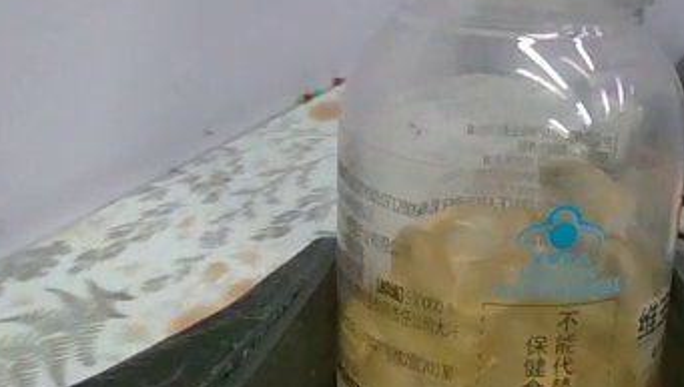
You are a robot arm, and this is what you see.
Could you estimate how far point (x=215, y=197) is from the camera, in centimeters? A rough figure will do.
76 centimeters.
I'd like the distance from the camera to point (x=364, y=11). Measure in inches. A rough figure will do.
36 inches.
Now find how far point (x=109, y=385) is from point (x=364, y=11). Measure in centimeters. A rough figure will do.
86 centimeters.
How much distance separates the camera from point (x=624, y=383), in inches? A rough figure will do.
4 inches.
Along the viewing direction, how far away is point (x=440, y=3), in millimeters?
104 millimeters.
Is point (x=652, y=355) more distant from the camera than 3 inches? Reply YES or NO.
YES.
